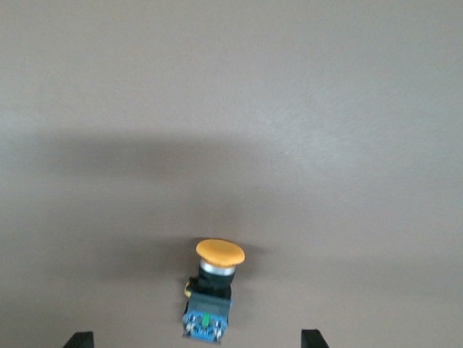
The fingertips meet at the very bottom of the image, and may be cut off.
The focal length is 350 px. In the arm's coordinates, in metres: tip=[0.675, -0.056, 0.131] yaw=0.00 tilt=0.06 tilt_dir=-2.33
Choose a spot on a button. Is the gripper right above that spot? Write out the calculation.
Button: at (211, 293)
Where the gripper would land: (211, 264)
Error right in the image: about 0.000 m
Error up in the image: about -0.025 m
Image right, in the arm's axes = (cos(yaw), sin(yaw)) = (cos(0.00), sin(0.00)) = (1.000, 0.000)
Image up, in the arm's axes = (-sin(yaw), cos(yaw)) = (0.000, 1.000)
Move = error right * image right + error up * image up = 0.000 * (1.000, 0.000) + (-0.025) * (0.000, 1.000) = (0.000, -0.025) m
Target = tip + move = (0.675, -0.056) + (0.000, -0.025) = (0.675, -0.081) m
Distance to move = sqrt(0.000^2 + (-0.025)^2) = 0.025 m
Lined up (within 0.02 m)? 0.025 >= 0.02, so no
